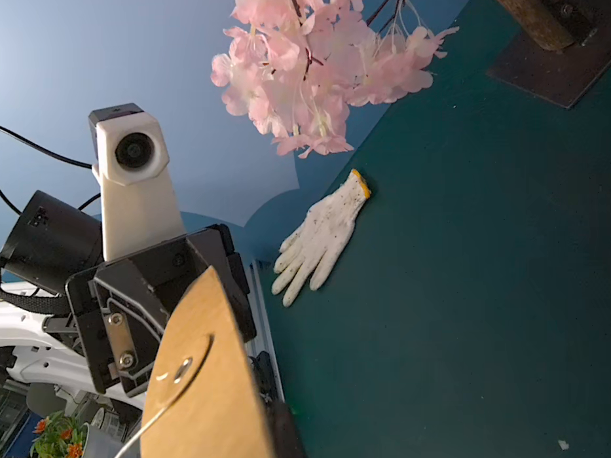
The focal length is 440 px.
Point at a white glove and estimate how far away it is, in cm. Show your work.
Location: (312, 249)
Endpoints: (277, 294), (366, 185)
Span in the image = √((366 − 277)² + (294 − 185)²) = 141 px
Actual span ≈ 22.9 cm
Depth = focal length × actual span ÷ span in the image = 440 × 22.9 ÷ 141 = 71.5 cm
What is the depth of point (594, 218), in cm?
37.5
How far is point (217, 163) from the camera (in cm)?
81.0
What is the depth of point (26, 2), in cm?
66.3
